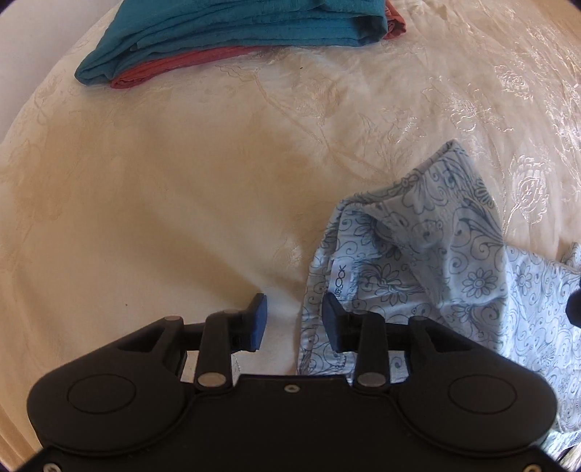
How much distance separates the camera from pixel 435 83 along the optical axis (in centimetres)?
17.7

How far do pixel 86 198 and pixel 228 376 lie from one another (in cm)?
18.6

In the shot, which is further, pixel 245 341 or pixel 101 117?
pixel 101 117

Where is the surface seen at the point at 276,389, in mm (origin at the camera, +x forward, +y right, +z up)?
(58, -4, -36)

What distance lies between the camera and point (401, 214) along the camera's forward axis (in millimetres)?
105

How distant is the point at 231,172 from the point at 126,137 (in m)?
0.10

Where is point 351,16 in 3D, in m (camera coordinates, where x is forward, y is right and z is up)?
(0.171, 0.050, 0.190)

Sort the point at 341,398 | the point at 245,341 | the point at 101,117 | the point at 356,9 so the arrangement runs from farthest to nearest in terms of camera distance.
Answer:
the point at 101,117
the point at 356,9
the point at 245,341
the point at 341,398

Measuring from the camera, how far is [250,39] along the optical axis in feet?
0.62

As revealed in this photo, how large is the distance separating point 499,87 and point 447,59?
0.06 m

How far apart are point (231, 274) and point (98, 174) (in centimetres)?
13.6

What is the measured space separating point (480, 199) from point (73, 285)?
0.25 m

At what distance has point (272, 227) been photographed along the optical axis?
15.6cm

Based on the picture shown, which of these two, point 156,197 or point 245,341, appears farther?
point 156,197

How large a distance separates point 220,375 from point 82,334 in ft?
0.51

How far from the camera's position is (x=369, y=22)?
0.18 meters

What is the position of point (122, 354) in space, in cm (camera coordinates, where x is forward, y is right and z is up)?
(6.2, -4.9, -3.3)

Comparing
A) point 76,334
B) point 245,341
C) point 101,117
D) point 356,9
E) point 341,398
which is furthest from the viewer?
point 101,117

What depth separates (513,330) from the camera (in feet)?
0.40

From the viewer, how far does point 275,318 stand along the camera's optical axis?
5.68 inches

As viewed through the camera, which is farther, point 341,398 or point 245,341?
point 245,341

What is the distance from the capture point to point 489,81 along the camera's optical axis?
0.18m

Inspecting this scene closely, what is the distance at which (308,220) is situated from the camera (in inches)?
6.12
